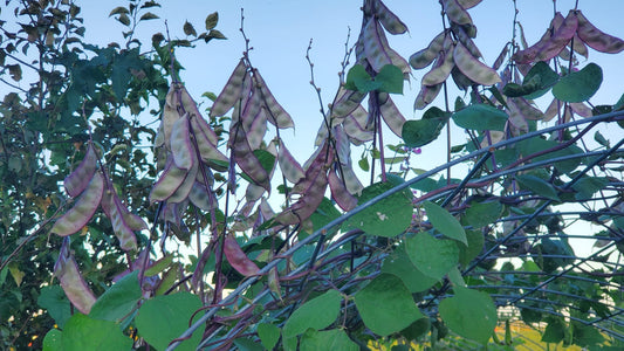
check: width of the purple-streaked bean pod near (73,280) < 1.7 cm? No
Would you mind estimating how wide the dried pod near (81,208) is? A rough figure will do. 3 cm or so.
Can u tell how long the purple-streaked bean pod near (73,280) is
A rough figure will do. close to 10 cm
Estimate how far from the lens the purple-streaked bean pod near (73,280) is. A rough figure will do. Somewhere near 114 cm.
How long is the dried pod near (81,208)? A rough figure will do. I'd put the dried pod near (81,208) at 10 cm.
